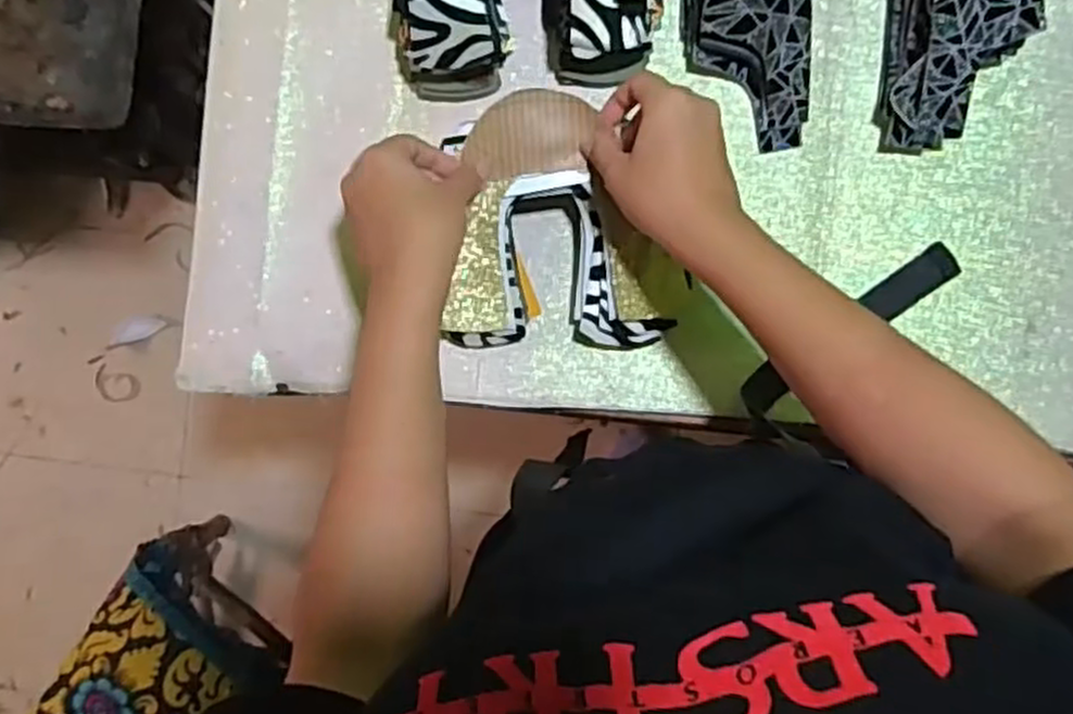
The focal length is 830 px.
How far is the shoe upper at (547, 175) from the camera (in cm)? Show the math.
Edge pixels: (523, 88), (521, 340)
Real size ≈ 16.4 cm
Apparent size = √((523 - 521)² + (340 - 88)²) = 252 px
Depth = focal length × real size / apparent size = 830 × 16.4 / 252 = 54.0 cm
